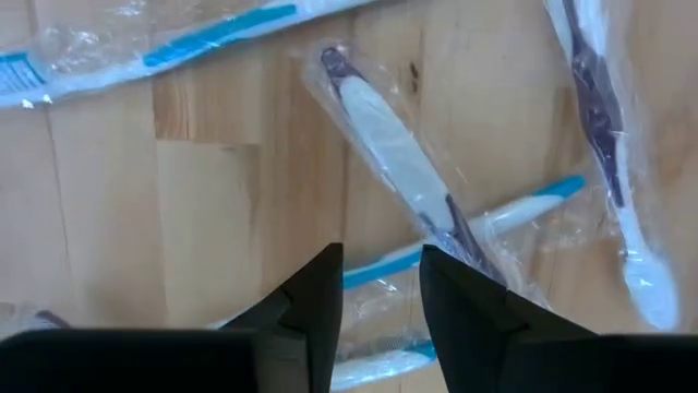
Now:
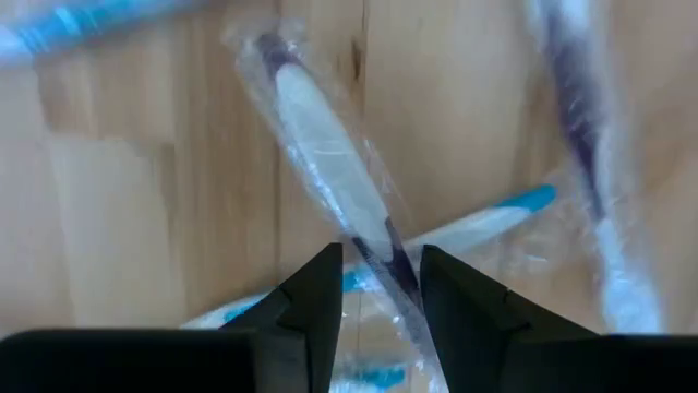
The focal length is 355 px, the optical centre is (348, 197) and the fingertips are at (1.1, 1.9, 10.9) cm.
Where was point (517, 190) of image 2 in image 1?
[551, 180]
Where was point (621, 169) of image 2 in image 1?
[637, 164]
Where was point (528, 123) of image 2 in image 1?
[558, 125]
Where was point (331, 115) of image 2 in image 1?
[393, 118]
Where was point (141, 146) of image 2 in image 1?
[232, 149]
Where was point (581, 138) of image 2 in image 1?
[604, 137]
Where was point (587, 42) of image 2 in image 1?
[606, 58]
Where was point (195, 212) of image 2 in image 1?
[275, 205]
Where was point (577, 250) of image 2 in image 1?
[603, 231]
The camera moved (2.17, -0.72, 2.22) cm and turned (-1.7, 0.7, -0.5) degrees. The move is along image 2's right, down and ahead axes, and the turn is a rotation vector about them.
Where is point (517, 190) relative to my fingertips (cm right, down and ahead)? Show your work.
In image 1: (551, 180)
Lens distortion: small
With the camera's turn undone = (551, 180) rotated by (1.7, -0.7, 0.5) degrees = (546, 171)
Parallax in x = 546 - 517 = 29 px
Pixels from centre = 546 - 348 = 198 px
Depth = (focal length * move right - pixels from centre * move ahead) / parallax = (355 * 2.17 - 198 * 2.22) / 29 = (770.35 - 439.56) / 29 = 330.79 / 29 = 11.4 cm
Right of the camera = (x - centre x) * depth / focal length = (517 - 348) * 11.4 / 355 = 5.4 cm
Down from the camera = (y - centre y) * depth / focal length = (190 - 197) * 11.4 / 355 = -0.2 cm
Offset = (right, down, depth) - fingertips = (5.4, -0.2, 11.4) - (1.1, 1.9, 10.9) = (4.3, -2.1, 0.5) cm
Would closing now pinch that exact spot? maybe
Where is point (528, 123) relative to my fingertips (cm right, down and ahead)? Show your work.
In image 1: (558, 125)
Lens distortion: small
With the camera's turn undone = (558, 125) rotated by (1.7, -0.7, 0.5) degrees = (554, 116)
Parallax in x = 554 - 528 = 26 px
Pixels from centre = 554 - 348 = 206 px
Depth = (focal length * move right - pixels from centre * move ahead) / parallax = (355 * 2.17 - 206 * 2.22) / 26 = (770.35 - 457.32) / 26 = 313.03 / 26 = 12.0 cm
Right of the camera = (x - centre x) * depth / focal length = (528 - 348) * 12.0 / 355 = 6.1 cm
Down from the camera = (y - centre y) * depth / focal length = (123 - 197) * 12.0 / 355 = -2.5 cm
Offset = (right, down, depth) - fingertips = (6.1, -2.5, 12.0) - (1.1, 1.9, 10.9) = (5.0, -4.4, 1.1) cm
Would closing now pinch that exact spot? no
